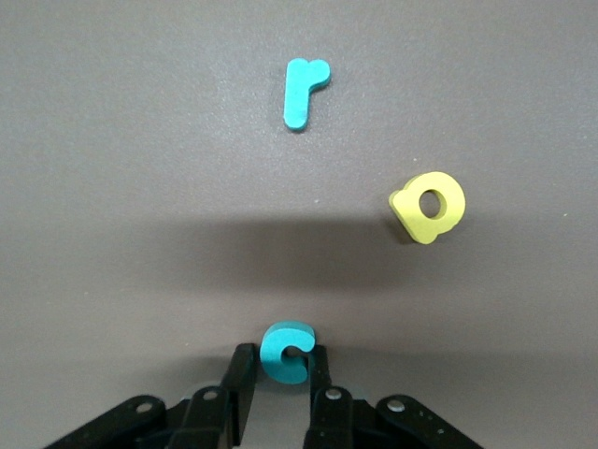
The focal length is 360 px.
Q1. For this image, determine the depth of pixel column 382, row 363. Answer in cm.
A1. About 15.5 cm.

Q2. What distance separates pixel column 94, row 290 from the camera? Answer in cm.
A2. Looks like 15.2 cm.

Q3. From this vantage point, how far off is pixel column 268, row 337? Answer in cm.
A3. Approximately 14.5 cm.

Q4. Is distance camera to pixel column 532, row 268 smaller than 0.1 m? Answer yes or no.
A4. no

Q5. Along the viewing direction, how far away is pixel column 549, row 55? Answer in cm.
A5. Around 13.8 cm.

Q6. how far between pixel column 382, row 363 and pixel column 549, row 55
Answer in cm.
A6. Looks like 13.9 cm.

